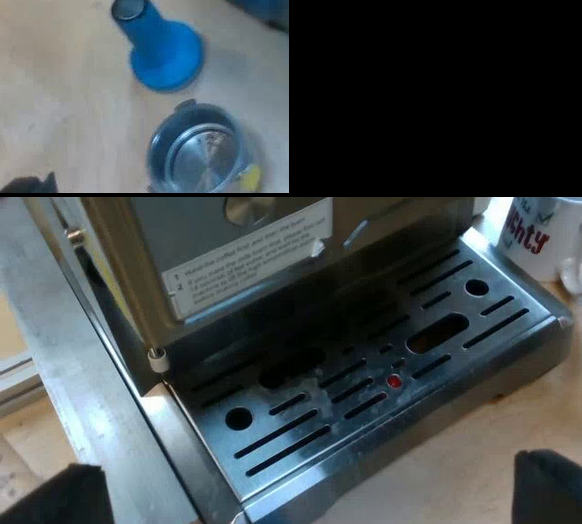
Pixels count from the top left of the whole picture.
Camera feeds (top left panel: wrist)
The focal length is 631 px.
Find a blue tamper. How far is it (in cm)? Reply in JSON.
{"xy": [156, 47], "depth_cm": 39.2}
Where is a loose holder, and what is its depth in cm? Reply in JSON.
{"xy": [194, 156], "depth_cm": 37.4}
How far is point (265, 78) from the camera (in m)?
0.41
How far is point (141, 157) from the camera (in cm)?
40.8
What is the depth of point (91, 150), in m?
0.42
